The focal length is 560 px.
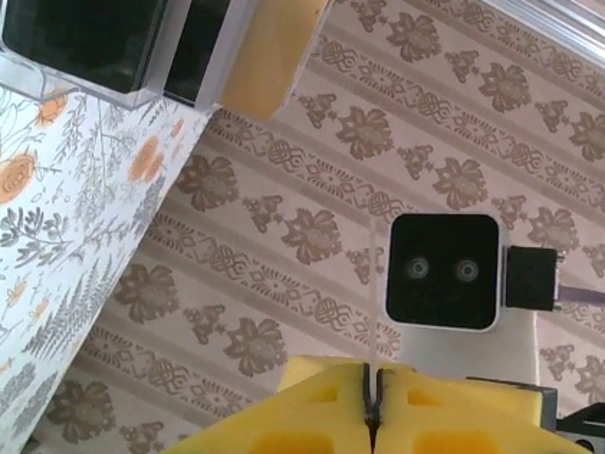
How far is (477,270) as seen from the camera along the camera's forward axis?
0.632 ft

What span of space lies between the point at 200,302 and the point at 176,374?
0.082 metres

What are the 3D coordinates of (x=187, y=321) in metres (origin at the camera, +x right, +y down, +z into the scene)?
(-0.127, 0.105, 0.653)

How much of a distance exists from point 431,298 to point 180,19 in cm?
13.3

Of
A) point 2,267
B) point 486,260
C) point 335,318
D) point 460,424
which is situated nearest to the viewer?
point 460,424

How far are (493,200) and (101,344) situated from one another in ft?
1.594

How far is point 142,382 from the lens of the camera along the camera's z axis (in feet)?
2.120

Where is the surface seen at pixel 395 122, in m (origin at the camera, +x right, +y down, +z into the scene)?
(0.116, -0.129, 0.680)

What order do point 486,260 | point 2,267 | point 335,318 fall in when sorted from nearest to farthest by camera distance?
point 486,260 → point 2,267 → point 335,318

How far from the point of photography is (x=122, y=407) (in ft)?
2.111

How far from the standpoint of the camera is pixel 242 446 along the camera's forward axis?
0.070m

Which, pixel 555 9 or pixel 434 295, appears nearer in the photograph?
pixel 434 295

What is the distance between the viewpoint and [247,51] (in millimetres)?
227

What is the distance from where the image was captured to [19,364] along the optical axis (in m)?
0.431

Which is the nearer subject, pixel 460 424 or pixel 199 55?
pixel 460 424

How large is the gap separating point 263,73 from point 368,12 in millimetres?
508

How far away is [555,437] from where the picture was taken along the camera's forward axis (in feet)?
0.216

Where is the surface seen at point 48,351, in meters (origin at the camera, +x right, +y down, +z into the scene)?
(-0.204, 0.100, 0.482)

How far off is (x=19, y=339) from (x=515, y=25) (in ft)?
2.134

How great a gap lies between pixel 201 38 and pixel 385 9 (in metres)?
0.544

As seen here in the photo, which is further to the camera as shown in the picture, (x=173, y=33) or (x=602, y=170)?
(x=602, y=170)

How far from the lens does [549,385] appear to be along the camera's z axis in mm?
671

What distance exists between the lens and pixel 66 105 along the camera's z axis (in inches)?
11.53
